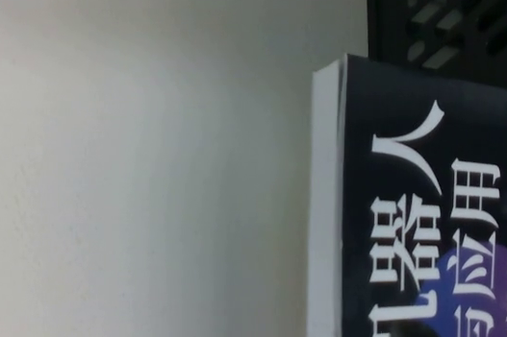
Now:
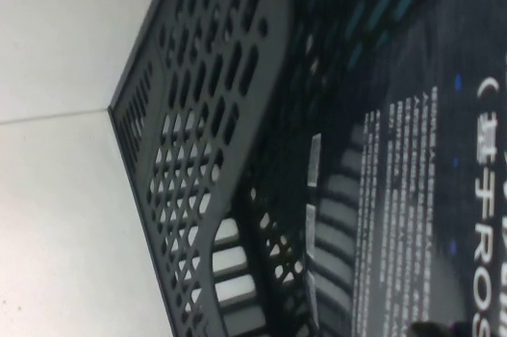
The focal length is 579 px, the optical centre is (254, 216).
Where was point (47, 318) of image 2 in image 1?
out of view
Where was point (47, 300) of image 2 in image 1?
out of view
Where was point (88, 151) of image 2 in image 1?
out of view
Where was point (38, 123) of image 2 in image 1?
out of view
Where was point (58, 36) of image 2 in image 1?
out of view
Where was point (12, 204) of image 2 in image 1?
out of view
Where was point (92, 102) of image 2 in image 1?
out of view
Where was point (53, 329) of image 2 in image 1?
out of view
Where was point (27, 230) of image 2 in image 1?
out of view
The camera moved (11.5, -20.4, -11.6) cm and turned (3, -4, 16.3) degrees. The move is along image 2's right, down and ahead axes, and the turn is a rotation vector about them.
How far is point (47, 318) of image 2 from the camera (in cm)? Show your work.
Match in image 1: out of view, so can't triangulate
Estimated depth ~ 42.6 cm
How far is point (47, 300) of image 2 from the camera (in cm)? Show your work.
Match in image 1: out of view, so can't triangulate
Estimated depth ~ 43.0 cm
